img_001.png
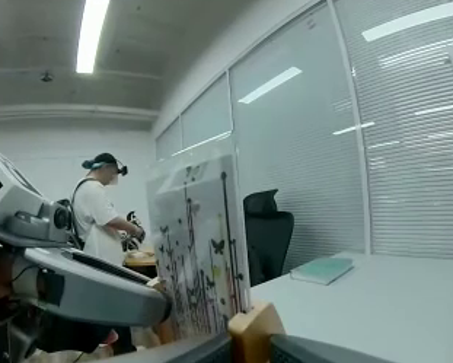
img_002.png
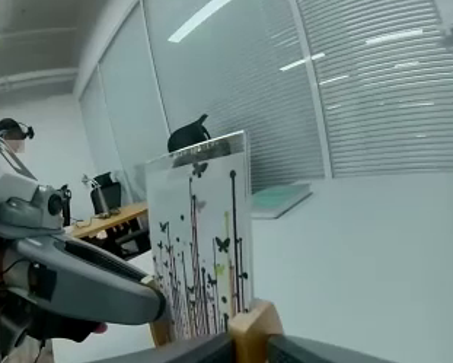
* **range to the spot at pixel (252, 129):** 120.3 centimetres
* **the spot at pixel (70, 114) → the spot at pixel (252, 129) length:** 349.5 centimetres
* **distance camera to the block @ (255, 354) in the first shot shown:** 8.9 centimetres
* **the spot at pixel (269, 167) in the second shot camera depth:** 117.4 centimetres
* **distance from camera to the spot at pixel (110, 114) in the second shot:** 252.2 centimetres
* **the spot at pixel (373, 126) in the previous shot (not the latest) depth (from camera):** 105.1 centimetres
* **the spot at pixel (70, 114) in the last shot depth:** 330.5 centimetres
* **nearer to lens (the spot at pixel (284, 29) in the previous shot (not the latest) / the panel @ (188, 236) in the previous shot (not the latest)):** the panel @ (188, 236) in the previous shot (not the latest)
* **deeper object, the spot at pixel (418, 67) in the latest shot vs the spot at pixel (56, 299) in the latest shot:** the spot at pixel (418, 67) in the latest shot
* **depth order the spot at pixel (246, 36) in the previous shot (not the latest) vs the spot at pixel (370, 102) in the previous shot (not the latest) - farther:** the spot at pixel (246, 36) in the previous shot (not the latest)
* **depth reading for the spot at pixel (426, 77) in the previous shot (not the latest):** 81.3 centimetres
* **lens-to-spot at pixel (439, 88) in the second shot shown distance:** 56.6 centimetres
